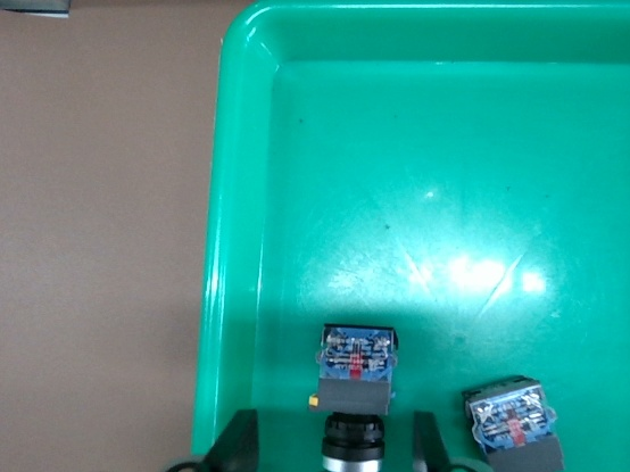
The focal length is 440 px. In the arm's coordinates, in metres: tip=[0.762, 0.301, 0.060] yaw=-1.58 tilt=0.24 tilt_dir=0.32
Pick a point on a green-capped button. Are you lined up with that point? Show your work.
Green-capped button: at (354, 449)
Spot straight below the gripper: (347, 417)
Gap right in the picture: about 0.002 m
Gap up in the picture: about -0.014 m
Picture right, in the arm's axes = (cos(yaw), sin(yaw)) = (cos(-1.58), sin(-1.58)) = (-0.009, -1.000)
Picture up, in the arm's axes = (-sin(yaw), cos(yaw)) = (1.000, -0.009)
Move = gap right * picture right + gap up * picture up = 0.002 * (-0.009, -1.000) + (-0.014) * (1.000, -0.009) = (-0.014, -0.002) m
Goal = tip + move = (0.762, 0.301) + (-0.014, -0.002) = (0.748, 0.299) m
Distance to move = sqrt((-0.014)^2 + (-0.002)^2) = 0.014 m
Lined up (within 0.02 m)? 0.014 < 0.02, so yes
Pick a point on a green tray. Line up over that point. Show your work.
Green tray: at (455, 171)
Spot straight below the gripper: (347, 417)
Gap right in the picture: about 0.055 m
Gap up in the picture: about 0.120 m
Picture right, in the arm's axes = (cos(yaw), sin(yaw)) = (cos(-1.58), sin(-1.58)) = (-0.009, -1.000)
Picture up, in the arm's axes = (-sin(yaw), cos(yaw)) = (1.000, -0.009)
Move = gap right * picture right + gap up * picture up = 0.055 * (-0.009, -1.000) + 0.120 * (1.000, -0.009) = (0.120, -0.056) m
Goal = tip + move = (0.762, 0.301) + (0.120, -0.056) = (0.882, 0.245) m
Distance to move = sqrt(0.120^2 + (-0.056)^2) = 0.132 m
Already lined up (within 0.02 m)? 0.132 >= 0.02, so no
